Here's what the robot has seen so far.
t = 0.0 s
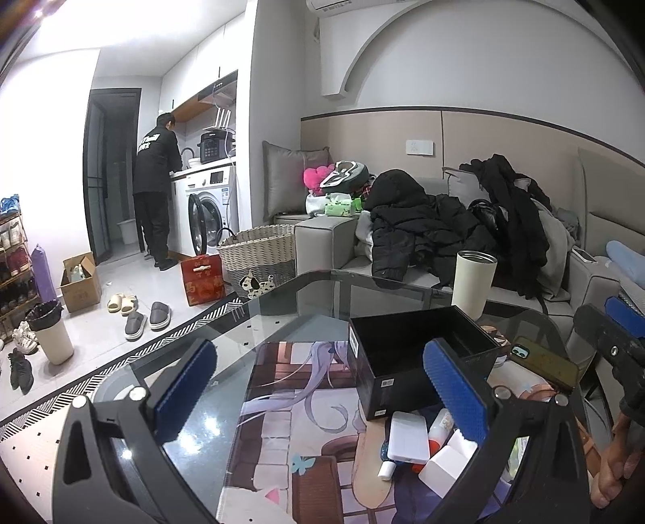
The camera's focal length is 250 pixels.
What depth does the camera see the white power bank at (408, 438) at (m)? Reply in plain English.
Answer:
About 0.189 meters from the camera.
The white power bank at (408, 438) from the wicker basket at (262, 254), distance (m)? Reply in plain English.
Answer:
It comes to 1.091 meters.
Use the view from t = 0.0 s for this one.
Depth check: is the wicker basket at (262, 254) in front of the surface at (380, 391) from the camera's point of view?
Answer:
No.
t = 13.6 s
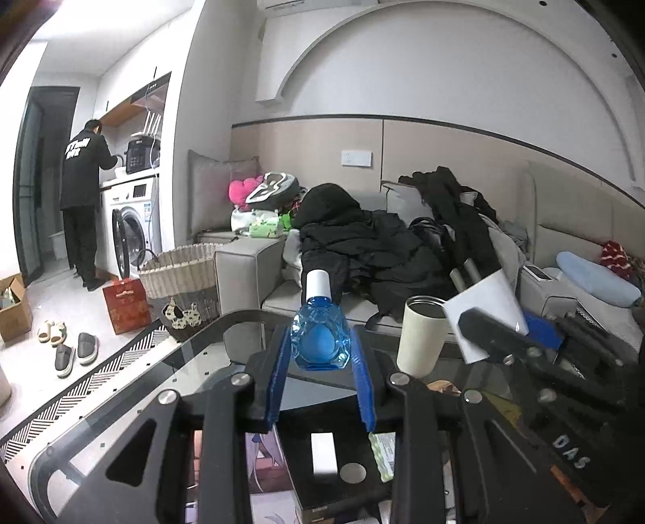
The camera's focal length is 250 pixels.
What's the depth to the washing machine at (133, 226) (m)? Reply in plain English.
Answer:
It's roughly 1.200 meters from the lens.
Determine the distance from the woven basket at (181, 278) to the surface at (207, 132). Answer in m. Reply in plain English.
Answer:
Estimated: 0.946 meters.
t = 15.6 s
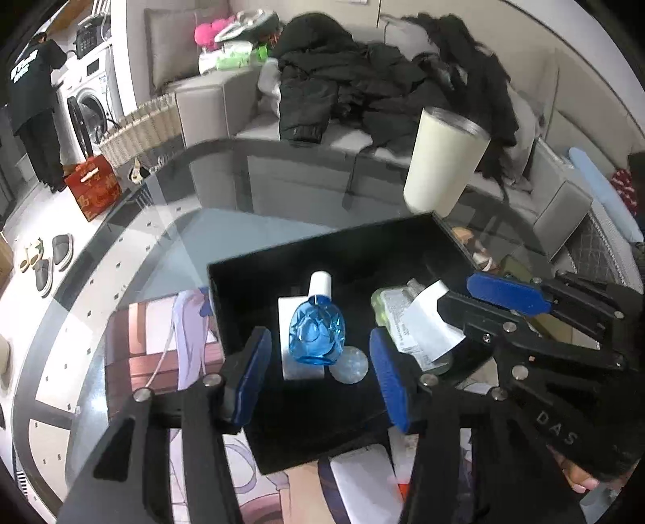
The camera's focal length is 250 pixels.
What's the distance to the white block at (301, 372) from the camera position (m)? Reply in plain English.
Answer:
It's 0.130 meters away.
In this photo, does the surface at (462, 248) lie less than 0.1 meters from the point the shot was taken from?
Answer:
No.
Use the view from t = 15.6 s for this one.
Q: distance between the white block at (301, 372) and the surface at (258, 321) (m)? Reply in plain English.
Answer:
Somewhere around 0.063 meters.
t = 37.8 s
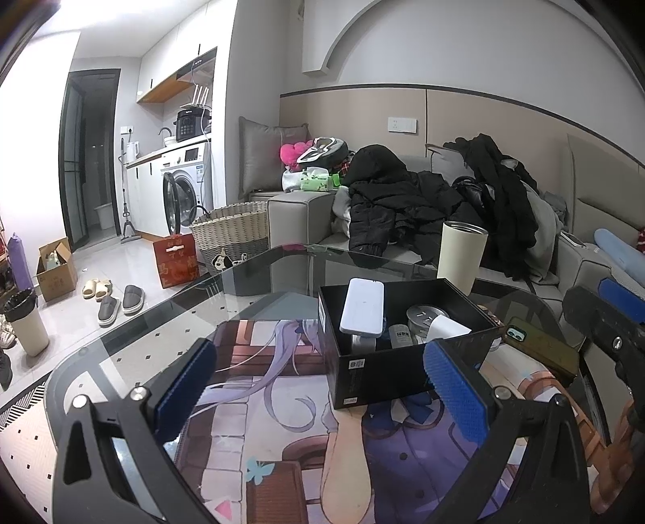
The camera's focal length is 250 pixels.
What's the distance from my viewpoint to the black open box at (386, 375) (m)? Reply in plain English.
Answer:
The camera is 0.197 meters from the black open box at (386, 375).
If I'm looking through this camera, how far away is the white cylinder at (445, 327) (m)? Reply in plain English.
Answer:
Close to 0.232 meters.
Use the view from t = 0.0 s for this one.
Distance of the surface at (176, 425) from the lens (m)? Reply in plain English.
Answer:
Estimated at 0.061 meters.
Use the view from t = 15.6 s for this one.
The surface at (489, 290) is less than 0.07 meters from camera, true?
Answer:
No.
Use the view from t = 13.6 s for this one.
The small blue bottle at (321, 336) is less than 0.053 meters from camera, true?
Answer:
No.
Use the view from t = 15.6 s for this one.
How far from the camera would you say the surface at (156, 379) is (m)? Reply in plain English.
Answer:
I'd say 0.154 meters.
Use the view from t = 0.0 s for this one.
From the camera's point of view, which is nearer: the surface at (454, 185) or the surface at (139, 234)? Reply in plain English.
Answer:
The surface at (454, 185) is closer to the camera.
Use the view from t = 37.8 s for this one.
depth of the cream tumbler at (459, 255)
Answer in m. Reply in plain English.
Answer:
I'd estimate 0.363 meters.
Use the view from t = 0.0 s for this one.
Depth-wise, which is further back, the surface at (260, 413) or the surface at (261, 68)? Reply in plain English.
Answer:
The surface at (261, 68), by depth.
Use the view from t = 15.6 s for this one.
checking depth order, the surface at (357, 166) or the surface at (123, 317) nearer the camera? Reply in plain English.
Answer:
Pretty sure it's the surface at (123, 317).
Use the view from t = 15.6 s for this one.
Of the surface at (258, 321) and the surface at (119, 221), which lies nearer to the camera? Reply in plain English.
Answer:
It's the surface at (258, 321).
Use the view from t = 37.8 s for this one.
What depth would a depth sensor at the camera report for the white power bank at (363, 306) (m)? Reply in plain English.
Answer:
Maybe 0.246 meters.
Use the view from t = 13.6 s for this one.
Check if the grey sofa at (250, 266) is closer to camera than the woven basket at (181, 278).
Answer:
Yes.
